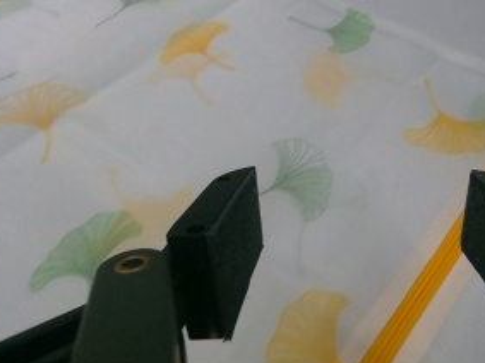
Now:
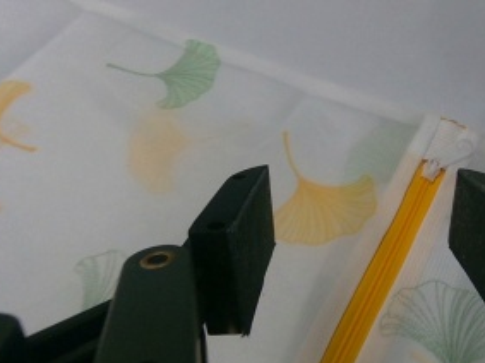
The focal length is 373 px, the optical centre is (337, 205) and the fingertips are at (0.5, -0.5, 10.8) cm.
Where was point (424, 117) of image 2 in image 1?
out of view
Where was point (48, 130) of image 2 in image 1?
[244, 57]
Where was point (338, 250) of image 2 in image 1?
[466, 161]
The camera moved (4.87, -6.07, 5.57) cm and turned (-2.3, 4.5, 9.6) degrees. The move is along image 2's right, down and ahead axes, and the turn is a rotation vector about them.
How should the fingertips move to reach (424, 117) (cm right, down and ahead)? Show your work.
Same point in image 1: out of view, so can't triangulate
Estimated depth ≈ 18.2 cm
Right of the camera = (x − centre x) × depth / focal length = (424 − 337) × 18.2 / 373 = 4.2 cm
Down from the camera = (y − centre y) × depth / focal length = (117 − 205) × 18.2 / 373 = -4.3 cm
From the fingertips = (right, down, depth) − fingertips = (4.2, -4.3, 18.2) − (0.5, -0.5, 10.8) = (3.7, -3.8, 7.4) cm
Between the fingers? no
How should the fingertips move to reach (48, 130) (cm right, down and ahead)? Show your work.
Same point in image 1: (244, 57)
Lens distortion: small
Corrected for the turn = (244, 57) rotated by (2.3, -4.5, -9.6) degrees = (185, 56)
Shift in x = 185 − 48 = 137 px
Pixels from centre = 185 − 337 = -152 px
Depth = (focal length × move right − pixels from centre × move ahead) / shift = (373 × 4.87 − (-152) × 5.57) / 137 = (1816.51 − (-846.64)) / 137 = 2663.15 / 137 = 19.4 cm
Right of the camera ≈ -15.2 cm
Down from the camera ≈ -4.0 cm
From the fingertips = (right, down, depth) − fingertips = (-15.2, -4.0, 19.4) − (0.5, -0.5, 10.8) = (-15.7, -3.5, 8.6) cm
Between the fingers? no
